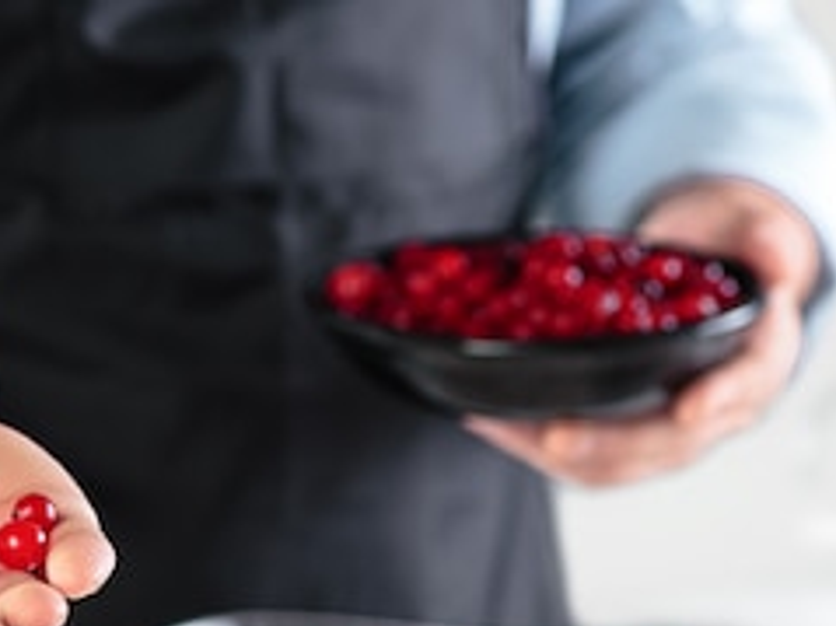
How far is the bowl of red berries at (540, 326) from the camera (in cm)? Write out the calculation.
Edges: (322, 312), (759, 312)
Physical size ~ 16.5 cm
Size in the image = 759 - 322 = 437 px
Focal length ~ 4400 px
Depth = focal length * physical size / size in the image = 4400 * 16.5 / 437 = 166.1 cm
